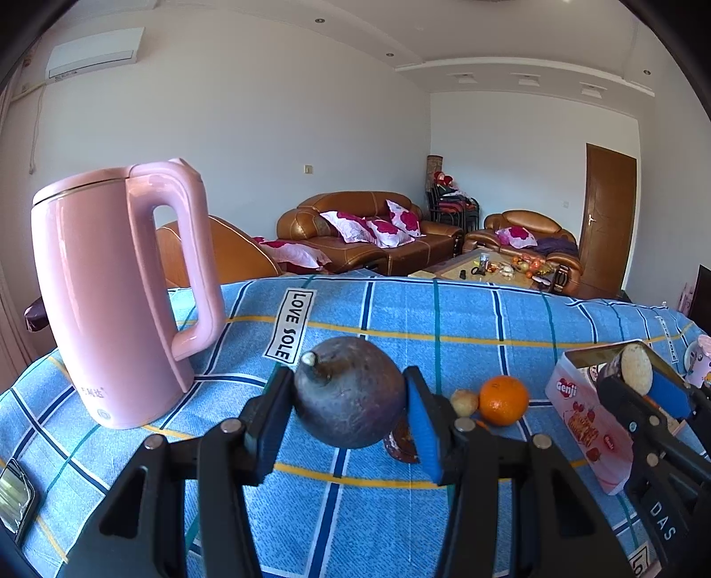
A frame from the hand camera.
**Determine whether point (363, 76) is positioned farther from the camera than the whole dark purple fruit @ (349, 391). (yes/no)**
Yes.

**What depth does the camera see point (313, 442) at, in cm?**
18.4 cm.

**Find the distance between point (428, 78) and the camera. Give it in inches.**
115.2 in.

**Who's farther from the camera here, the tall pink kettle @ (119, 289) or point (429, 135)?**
Point (429, 135).

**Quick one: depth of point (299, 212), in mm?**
2304 mm.

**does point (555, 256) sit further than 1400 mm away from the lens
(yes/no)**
Yes.

